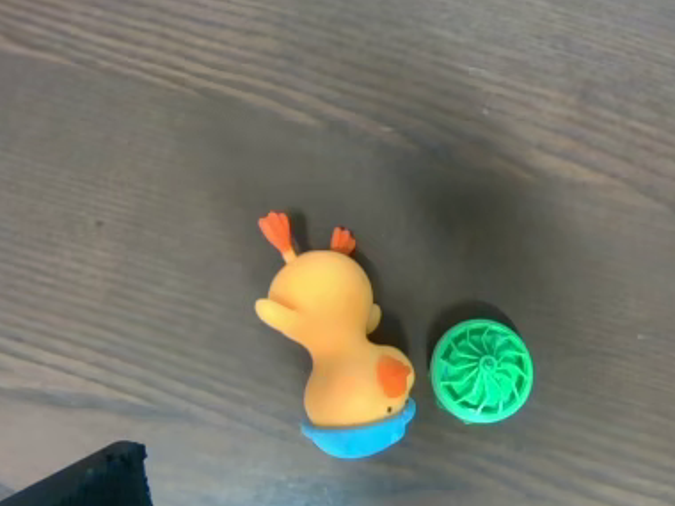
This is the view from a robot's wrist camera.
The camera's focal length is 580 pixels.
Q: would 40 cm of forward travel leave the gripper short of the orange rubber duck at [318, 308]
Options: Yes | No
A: No
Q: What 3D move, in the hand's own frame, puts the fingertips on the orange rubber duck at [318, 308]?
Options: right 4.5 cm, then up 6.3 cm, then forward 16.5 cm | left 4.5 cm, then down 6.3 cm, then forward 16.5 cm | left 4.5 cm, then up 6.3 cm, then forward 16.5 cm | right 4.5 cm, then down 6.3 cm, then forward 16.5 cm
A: left 4.5 cm, then down 6.3 cm, then forward 16.5 cm
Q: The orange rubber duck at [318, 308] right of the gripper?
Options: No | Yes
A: No
